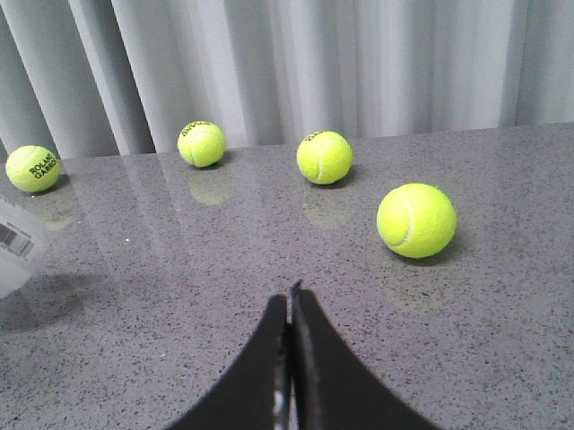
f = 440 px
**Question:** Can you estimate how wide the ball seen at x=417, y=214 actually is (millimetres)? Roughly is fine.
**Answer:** 65 mm

